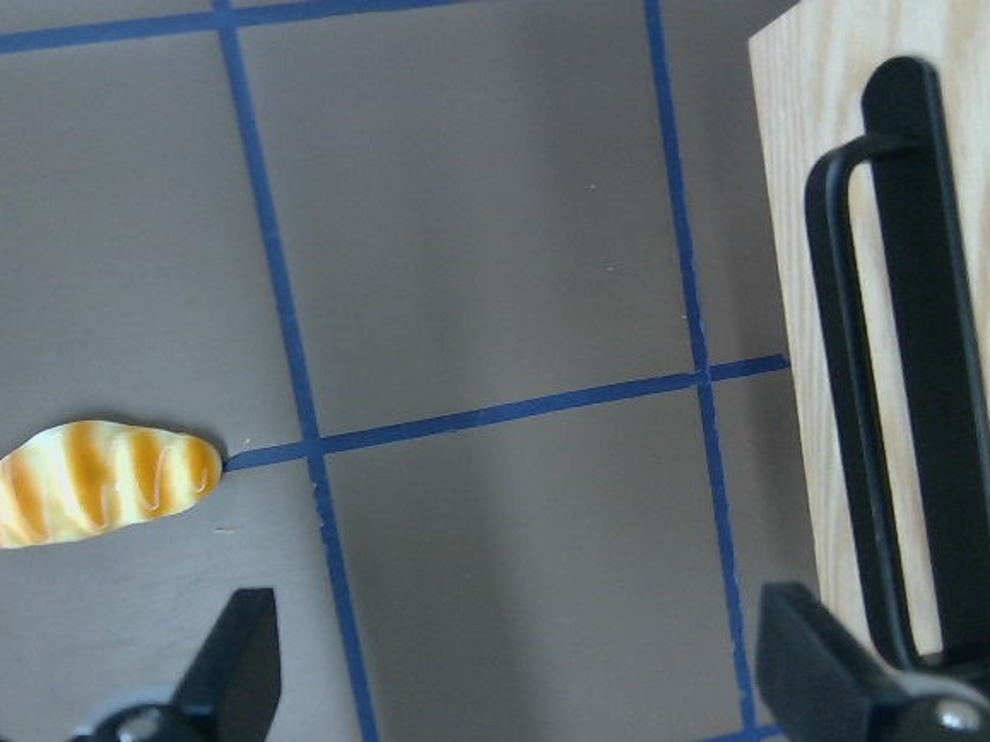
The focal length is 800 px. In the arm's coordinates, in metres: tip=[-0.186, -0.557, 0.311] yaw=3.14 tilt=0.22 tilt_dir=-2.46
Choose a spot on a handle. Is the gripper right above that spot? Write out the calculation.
Handle: at (903, 144)
Going straight down, the gripper lands at: (403, 440)
Offset right in the image ≈ 0.158 m
Offset up in the image ≈ 0.119 m
Image right, in the arm's axes = (cos(yaw), sin(yaw)) = (cos(3.14), sin(3.14)) = (-1.000, 0.002)
Image up, in the arm's axes = (-sin(yaw), cos(yaw)) = (-0.002, -1.000)
Move = offset right × image right + offset up × image up = 0.158 × (-1.000, 0.002) + 0.119 × (-0.002, -1.000) = (-0.158, -0.119) m
Target = tip + move = (-0.186, -0.557) + (-0.158, -0.119) = (-0.344, -0.676) m
Distance to move = √((-0.158)² + (-0.119)²) = 0.198 m
Lined up (within 0.02 m)? 0.198 ≥ 0.02, so no
